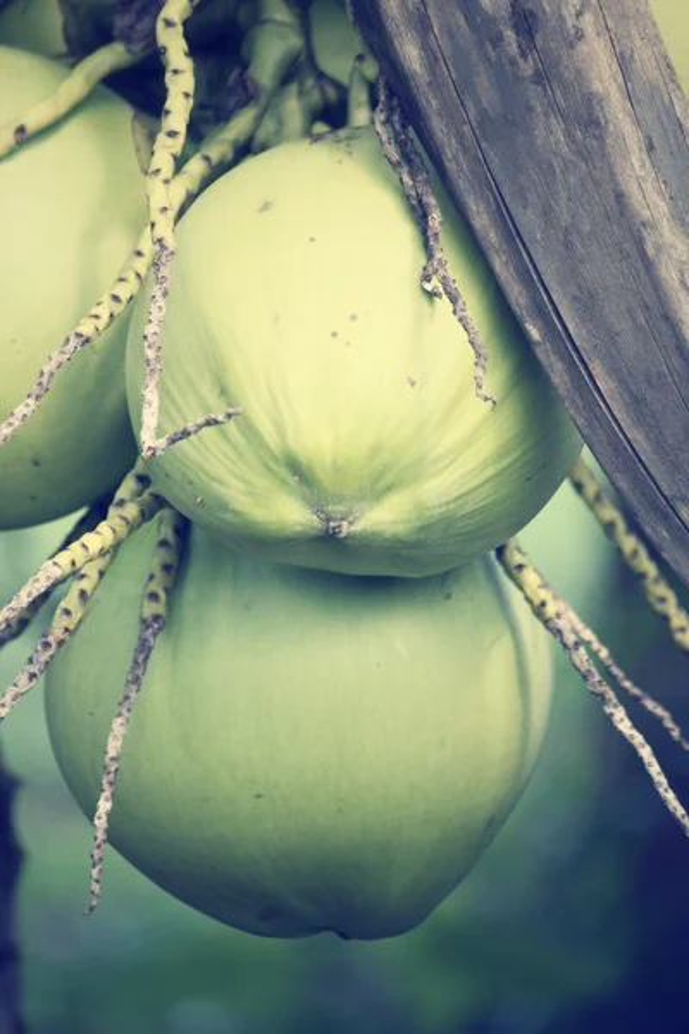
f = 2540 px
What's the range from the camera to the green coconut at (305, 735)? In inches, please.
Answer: 35.8 in
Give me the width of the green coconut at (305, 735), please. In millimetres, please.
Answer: 178 mm
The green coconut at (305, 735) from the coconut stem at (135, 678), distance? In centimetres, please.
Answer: 6.6 cm
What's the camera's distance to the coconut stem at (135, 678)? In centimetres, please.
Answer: 89.1 cm
